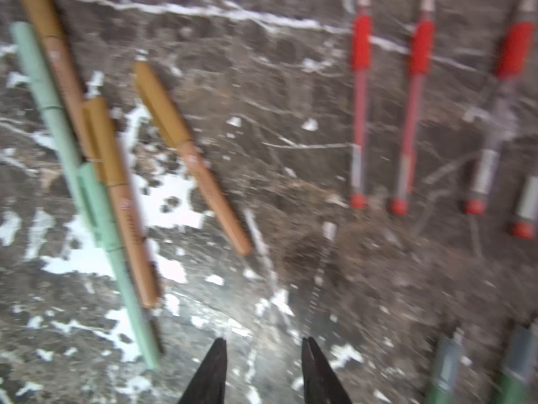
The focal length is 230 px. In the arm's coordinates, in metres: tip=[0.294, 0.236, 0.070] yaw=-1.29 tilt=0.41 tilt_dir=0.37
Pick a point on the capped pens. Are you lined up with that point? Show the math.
Capped pens: pixel (123, 209)
Going straight down, the gripper lands at: (266, 275)
Error right in the image ~ -0.096 m
Error up in the image ~ 0.042 m
Image right, in the arm's axes = (cos(yaw), sin(yaw)) = (cos(-1.29), sin(-1.29)) = (0.277, -0.961)
Image up, in the arm's axes = (-sin(yaw), cos(yaw)) = (0.961, 0.277)
Move = error right * image right + error up * image up = -0.096 * (0.277, -0.961) + 0.042 * (0.961, 0.277) = (0.014, 0.104) m
New position = tip + move = (0.294, 0.236) + (0.014, 0.104) = (0.308, 0.340) m
Length of the move = sqrt(0.014**2 + 0.104**2) = 0.105 m
Lined up (within 0.02 m)? 0.105 >= 0.02, so no
